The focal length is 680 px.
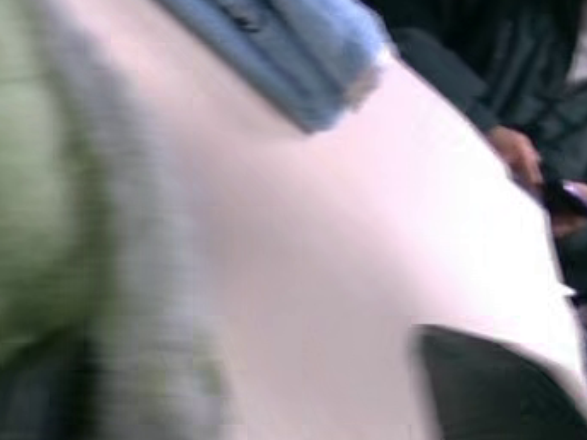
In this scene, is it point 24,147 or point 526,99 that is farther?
point 526,99

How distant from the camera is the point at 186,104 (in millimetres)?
262

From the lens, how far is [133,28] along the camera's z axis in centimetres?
27.6

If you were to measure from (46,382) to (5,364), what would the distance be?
1.0 cm

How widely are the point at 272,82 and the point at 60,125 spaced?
0.219m

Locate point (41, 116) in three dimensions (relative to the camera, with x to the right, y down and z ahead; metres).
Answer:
(-0.042, -0.018, 0.110)

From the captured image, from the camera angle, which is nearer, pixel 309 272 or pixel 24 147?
pixel 24 147

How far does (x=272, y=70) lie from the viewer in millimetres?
323

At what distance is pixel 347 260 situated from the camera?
0.264 meters

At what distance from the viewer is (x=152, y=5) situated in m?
0.308

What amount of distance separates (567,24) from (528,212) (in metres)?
0.579

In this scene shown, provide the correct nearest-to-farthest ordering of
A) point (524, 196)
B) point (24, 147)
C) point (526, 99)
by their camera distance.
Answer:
point (24, 147)
point (524, 196)
point (526, 99)

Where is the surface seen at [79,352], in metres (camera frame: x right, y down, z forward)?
(-0.028, 0.017, 0.084)

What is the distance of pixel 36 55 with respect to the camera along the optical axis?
117 millimetres

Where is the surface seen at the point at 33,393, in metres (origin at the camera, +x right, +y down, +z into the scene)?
(-0.029, 0.019, 0.071)

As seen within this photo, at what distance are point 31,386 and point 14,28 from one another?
7.2cm

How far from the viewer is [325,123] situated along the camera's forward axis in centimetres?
32.9

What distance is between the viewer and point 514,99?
1019mm

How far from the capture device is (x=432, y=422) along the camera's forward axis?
0.099 m

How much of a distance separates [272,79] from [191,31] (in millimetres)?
43

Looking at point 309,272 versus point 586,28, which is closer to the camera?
point 309,272

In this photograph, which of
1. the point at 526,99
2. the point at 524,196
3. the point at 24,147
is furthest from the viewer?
the point at 526,99

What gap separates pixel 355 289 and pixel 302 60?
122mm
